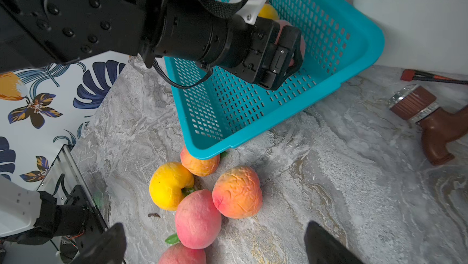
### Turning the photo 90 degrees so its right edge becomes the bottom, would the brown tap fitting seen at (414, 104) be below or above the gripper?
below

### To move the brown tap fitting seen at (414, 104) away from the middle of the image, do I slide it left or right?
right

